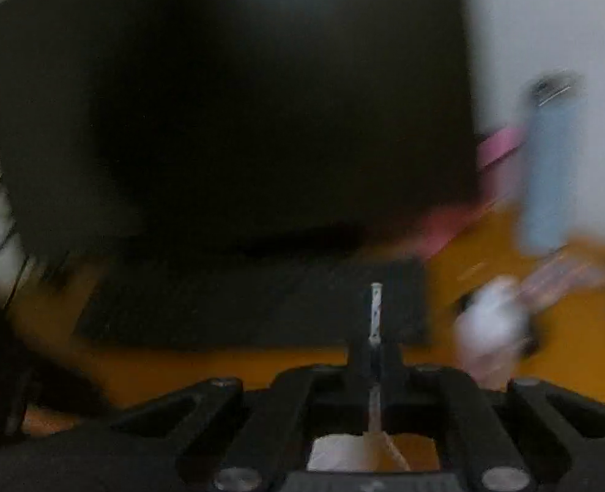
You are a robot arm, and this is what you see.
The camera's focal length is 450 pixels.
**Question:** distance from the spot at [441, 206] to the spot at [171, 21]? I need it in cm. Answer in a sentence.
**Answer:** From the spot at [441, 206] to the spot at [171, 21] it is 31.6 cm.

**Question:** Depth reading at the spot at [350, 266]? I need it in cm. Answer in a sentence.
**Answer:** The distance from the camera to the spot at [350, 266] is 50.8 cm.

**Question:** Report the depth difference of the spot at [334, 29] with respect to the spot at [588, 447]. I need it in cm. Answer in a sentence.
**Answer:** Compared with the spot at [588, 447], the spot at [334, 29] is farther from the lens by 31.7 cm.

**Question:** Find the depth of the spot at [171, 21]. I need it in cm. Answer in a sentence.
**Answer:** Along the camera's viewing axis, the spot at [171, 21] is 38.2 cm out.

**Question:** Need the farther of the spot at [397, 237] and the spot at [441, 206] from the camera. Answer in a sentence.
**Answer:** Of the spot at [397, 237] and the spot at [441, 206], the one with the larger depth is the spot at [397, 237].

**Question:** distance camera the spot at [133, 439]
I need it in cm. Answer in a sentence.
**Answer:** From the look of it, the spot at [133, 439] is 6.8 cm from the camera.

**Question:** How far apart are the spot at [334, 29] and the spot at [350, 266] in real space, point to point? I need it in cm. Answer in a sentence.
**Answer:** The vector from the spot at [334, 29] to the spot at [350, 266] has a length of 25.5 cm.

